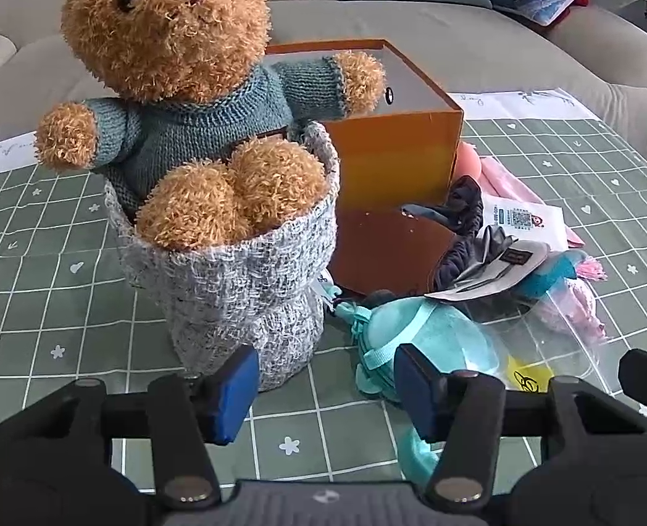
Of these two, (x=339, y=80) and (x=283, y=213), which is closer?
(x=283, y=213)

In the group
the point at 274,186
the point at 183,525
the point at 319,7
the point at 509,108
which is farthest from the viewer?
the point at 319,7

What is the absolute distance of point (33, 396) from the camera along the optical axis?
0.301 meters

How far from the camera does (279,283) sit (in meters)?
0.231

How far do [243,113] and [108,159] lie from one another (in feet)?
0.250

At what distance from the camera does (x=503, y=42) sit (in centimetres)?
84.6

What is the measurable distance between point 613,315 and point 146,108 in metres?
0.412

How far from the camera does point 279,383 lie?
1.045 ft

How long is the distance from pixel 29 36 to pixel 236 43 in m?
1.264

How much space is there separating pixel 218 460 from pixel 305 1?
1069mm

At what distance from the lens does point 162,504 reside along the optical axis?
0.056 metres

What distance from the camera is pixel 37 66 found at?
824mm

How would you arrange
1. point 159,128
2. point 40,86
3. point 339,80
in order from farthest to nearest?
1. point 40,86
2. point 339,80
3. point 159,128

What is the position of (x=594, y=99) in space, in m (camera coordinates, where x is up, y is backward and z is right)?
(0.329, -0.779, 0.555)

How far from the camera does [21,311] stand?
1.174ft

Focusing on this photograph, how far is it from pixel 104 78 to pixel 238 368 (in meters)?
0.177

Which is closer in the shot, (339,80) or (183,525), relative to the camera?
(183,525)

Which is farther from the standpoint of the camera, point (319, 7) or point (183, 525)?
point (319, 7)

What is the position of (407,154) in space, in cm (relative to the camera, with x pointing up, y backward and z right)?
(9.8, -40.5, 7.6)

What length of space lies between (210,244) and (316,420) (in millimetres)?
165

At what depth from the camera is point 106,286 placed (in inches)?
15.15

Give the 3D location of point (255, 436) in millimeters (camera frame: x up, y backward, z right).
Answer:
(-118, -295, -46)

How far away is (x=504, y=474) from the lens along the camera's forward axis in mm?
269
